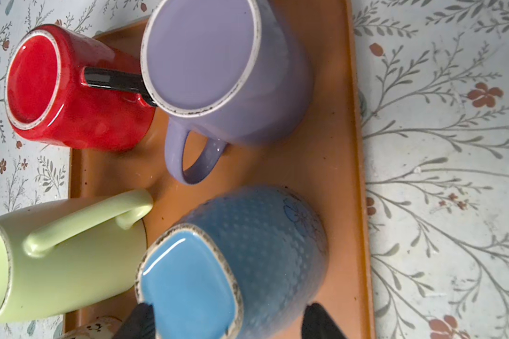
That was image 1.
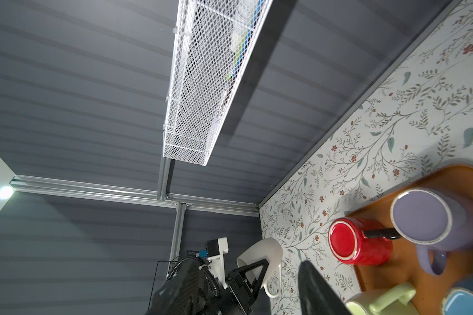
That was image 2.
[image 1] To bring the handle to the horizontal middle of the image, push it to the right.
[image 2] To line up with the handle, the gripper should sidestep right.
